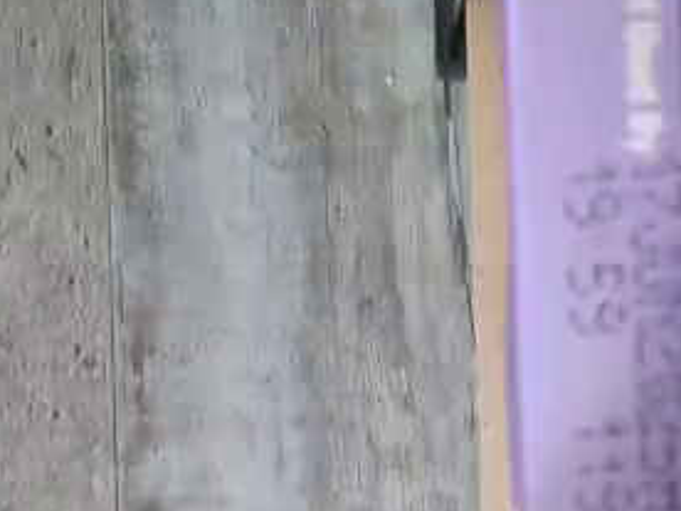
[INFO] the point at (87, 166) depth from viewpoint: 382 mm
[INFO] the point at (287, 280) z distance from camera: 379 mm
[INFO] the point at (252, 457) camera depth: 378 mm
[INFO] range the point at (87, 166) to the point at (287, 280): 59 mm
